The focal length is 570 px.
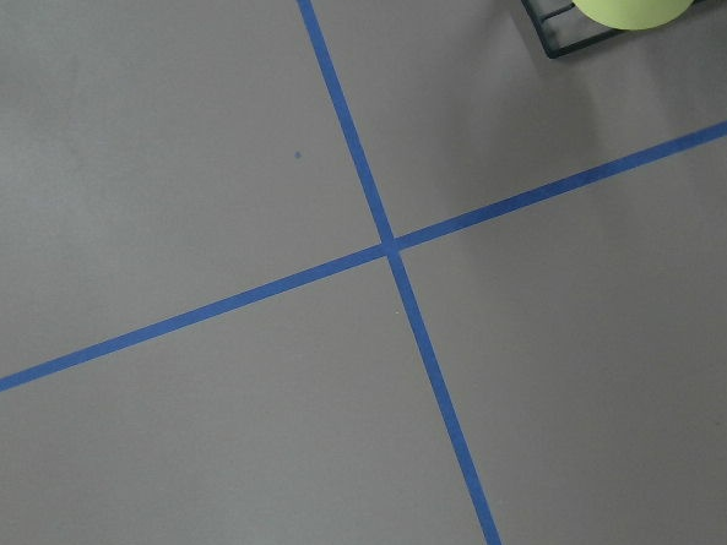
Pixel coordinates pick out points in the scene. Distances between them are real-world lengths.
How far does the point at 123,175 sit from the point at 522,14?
334 millimetres

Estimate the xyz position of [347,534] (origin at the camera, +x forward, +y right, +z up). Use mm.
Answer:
(428, -12, -198)

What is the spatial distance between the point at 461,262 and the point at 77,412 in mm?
327

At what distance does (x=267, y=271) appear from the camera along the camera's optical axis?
17.42 inches

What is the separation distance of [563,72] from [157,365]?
0.382 metres

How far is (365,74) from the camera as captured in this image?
0.437 meters

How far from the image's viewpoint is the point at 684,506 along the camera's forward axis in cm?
39.7

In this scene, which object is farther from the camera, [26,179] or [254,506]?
[26,179]

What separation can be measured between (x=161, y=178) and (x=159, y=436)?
0.205 metres

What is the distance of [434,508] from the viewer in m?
0.420

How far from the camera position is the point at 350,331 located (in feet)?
1.419

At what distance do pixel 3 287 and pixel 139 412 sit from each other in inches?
6.11

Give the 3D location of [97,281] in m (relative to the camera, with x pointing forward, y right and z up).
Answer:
(0.460, -0.213, -0.007)

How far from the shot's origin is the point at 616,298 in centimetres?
40.8

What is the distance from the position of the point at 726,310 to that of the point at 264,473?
35.9 centimetres

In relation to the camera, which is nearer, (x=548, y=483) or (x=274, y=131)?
(x=548, y=483)

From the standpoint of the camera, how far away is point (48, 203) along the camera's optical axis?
0.468 m

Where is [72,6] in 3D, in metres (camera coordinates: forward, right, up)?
(0.471, -0.239, 0.219)

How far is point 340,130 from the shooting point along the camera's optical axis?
43.9 cm

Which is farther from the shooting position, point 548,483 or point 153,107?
point 153,107

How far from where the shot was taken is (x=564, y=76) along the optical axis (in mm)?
418
